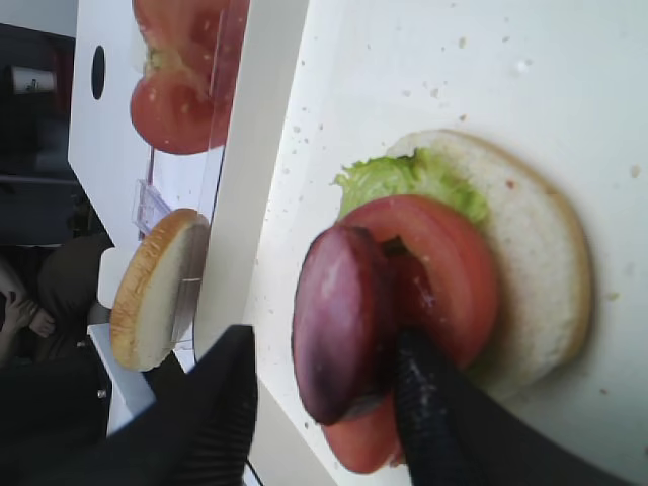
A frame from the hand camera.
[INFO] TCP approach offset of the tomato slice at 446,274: 0.9 cm
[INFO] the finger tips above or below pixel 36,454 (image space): above
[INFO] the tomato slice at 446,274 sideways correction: 2.9 cm right
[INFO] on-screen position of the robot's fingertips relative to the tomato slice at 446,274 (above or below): below
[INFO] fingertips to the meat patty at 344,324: 1.3 cm
